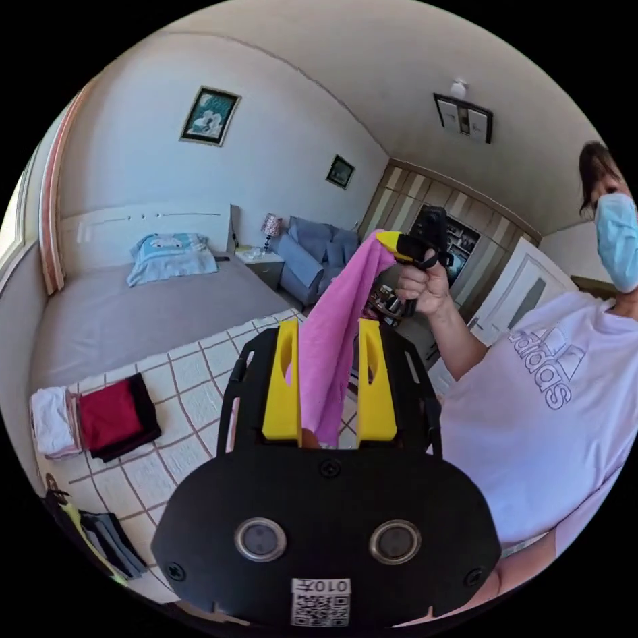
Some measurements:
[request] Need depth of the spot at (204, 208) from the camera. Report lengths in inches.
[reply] The camera is 74.9 in from the spot at (204, 208).
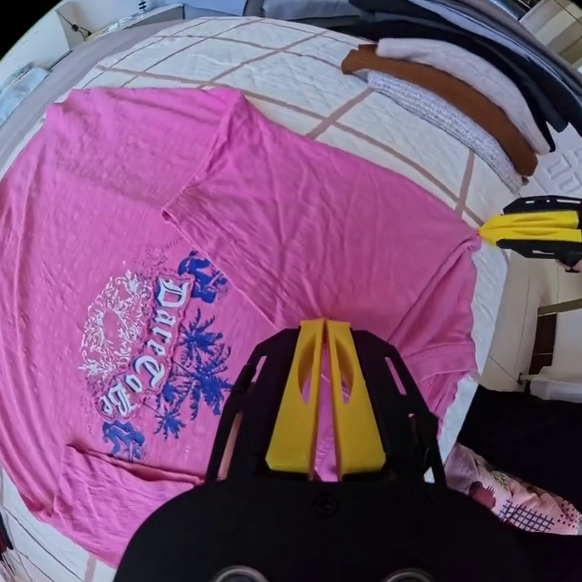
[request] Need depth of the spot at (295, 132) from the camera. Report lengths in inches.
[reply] The camera is 11.1 in from the spot at (295, 132).
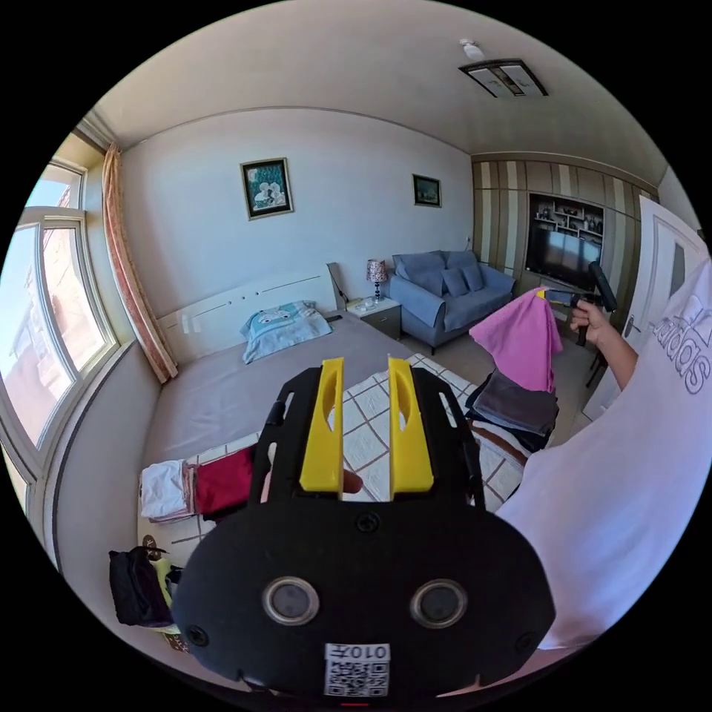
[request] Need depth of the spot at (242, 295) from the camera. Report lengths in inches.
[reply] The camera is 87.7 in from the spot at (242, 295).
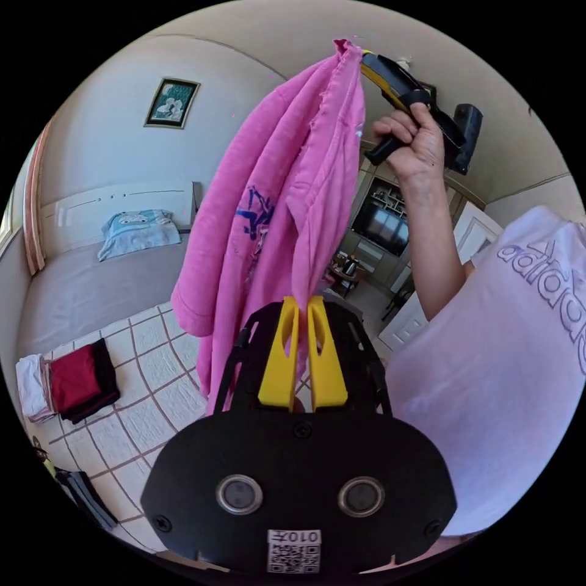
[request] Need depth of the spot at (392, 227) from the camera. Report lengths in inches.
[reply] The camera is 152.8 in from the spot at (392, 227).
